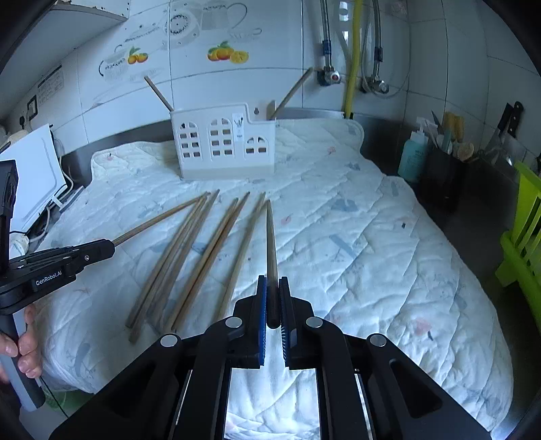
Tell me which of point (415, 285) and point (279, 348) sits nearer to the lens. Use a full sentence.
Of point (415, 285) and point (279, 348), the lower depth value goes to point (279, 348).
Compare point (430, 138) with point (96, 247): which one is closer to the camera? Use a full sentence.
Comparing point (430, 138) with point (96, 247), the nearer to the camera is point (96, 247).
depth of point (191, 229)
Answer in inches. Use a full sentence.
Point (191, 229) appears at a camera distance of 10.3 inches.
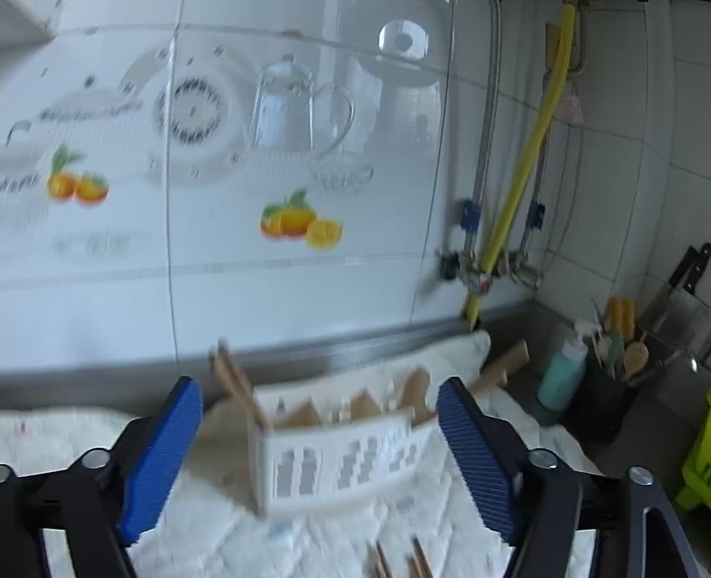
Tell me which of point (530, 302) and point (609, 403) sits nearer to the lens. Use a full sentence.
Of point (530, 302) and point (609, 403), the lower depth value goes to point (609, 403).
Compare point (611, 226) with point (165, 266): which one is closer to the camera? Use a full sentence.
Comparing point (611, 226) with point (165, 266), the nearer to the camera is point (165, 266).
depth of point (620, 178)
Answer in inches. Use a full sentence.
Point (620, 178) appears at a camera distance of 20.1 inches.
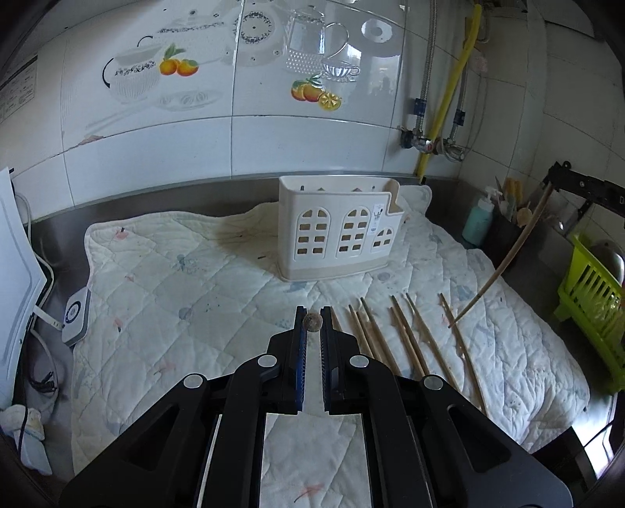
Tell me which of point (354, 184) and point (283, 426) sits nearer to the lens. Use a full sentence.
Of point (354, 184) and point (283, 426), the lower depth value goes to point (283, 426).
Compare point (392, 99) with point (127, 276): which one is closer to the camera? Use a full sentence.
Comparing point (392, 99) with point (127, 276), the nearer to the camera is point (127, 276).
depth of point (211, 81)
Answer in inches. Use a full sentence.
Point (211, 81) appears at a camera distance of 11.0 inches.
